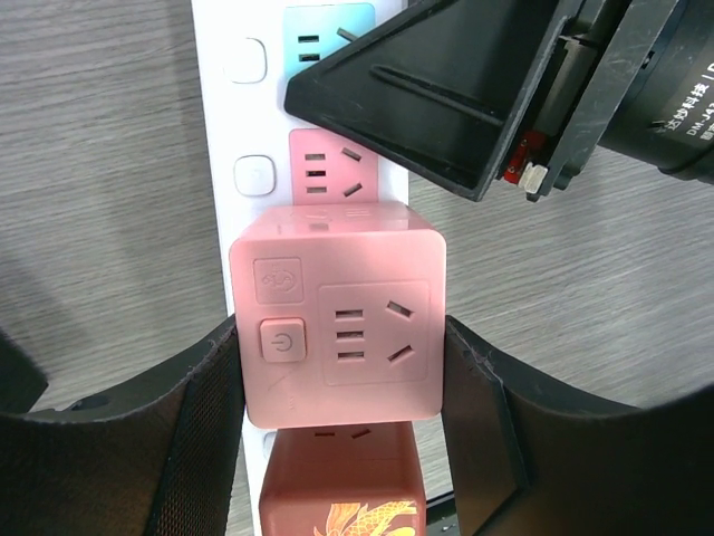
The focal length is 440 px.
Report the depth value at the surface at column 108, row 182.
It's roughly 188mm from the lens.
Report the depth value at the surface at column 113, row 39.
It's roughly 175mm from the lens.
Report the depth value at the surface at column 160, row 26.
It's roughly 179mm from the lens.
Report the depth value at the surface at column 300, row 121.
It's roughly 163mm from the lens.
